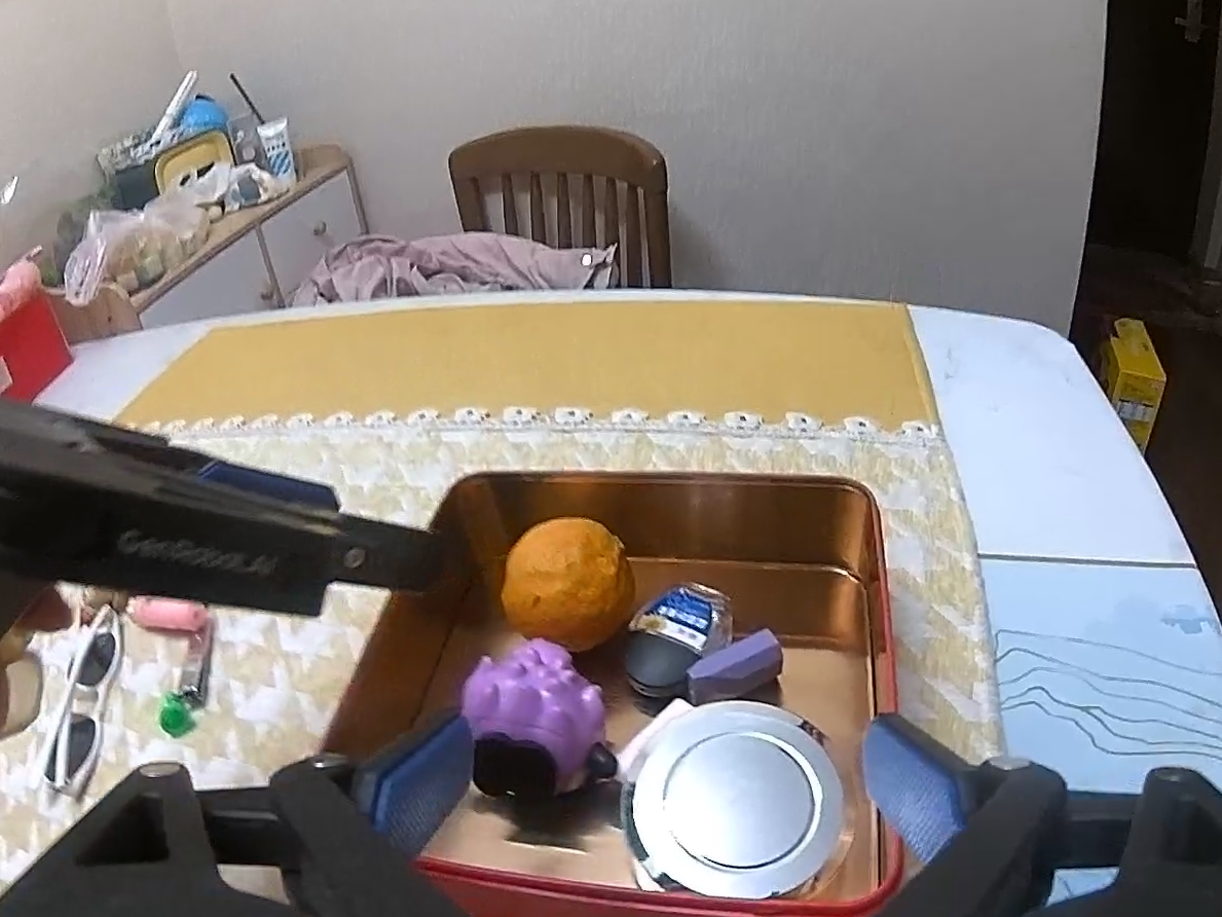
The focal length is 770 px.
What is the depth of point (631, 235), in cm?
108.9
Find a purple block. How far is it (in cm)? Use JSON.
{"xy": [735, 667], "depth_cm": 28.8}
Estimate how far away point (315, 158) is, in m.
1.142
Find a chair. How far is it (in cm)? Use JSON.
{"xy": [565, 199], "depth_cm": 116.6}
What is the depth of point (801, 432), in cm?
44.0
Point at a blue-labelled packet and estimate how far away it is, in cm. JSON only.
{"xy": [686, 618], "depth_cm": 31.3}
